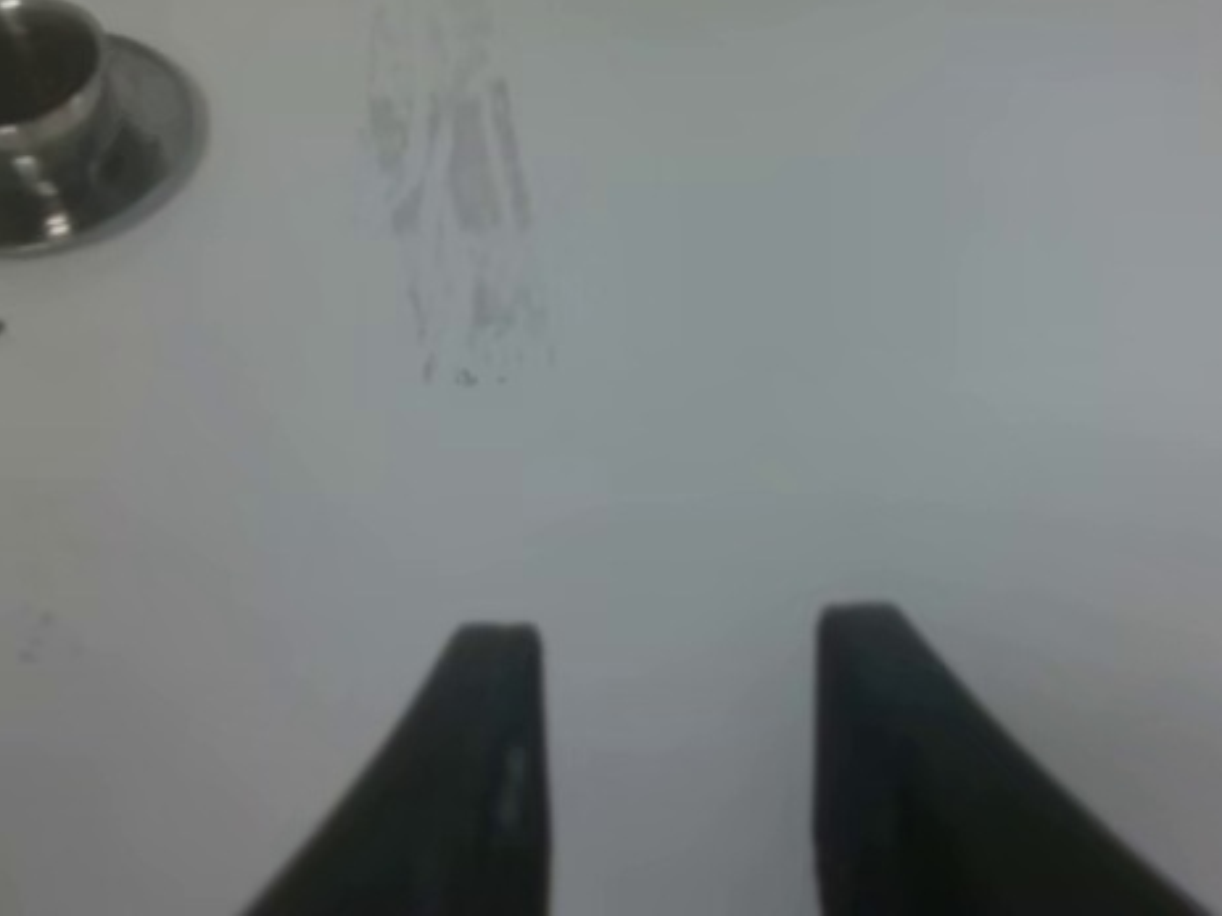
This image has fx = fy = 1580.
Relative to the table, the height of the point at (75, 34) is 3.6 cm.
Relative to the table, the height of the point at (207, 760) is 0.0 cm.
